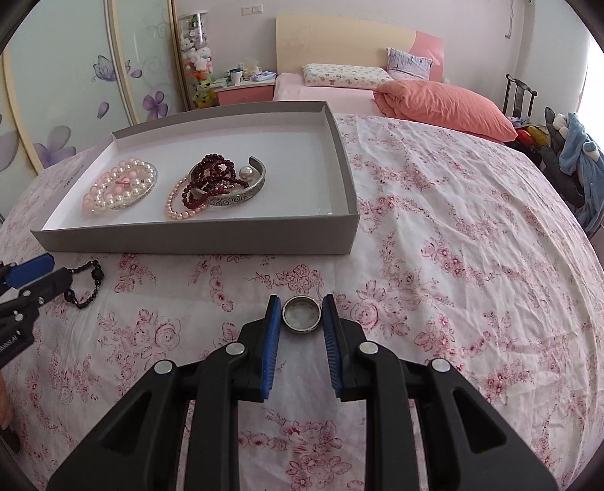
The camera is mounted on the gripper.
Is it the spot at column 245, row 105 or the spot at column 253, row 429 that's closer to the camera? spot at column 253, row 429
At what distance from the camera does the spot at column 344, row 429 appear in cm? 8.7
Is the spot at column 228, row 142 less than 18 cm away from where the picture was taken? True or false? False.
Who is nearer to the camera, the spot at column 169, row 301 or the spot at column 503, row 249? spot at column 169, row 301
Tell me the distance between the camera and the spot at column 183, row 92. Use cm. 165.7
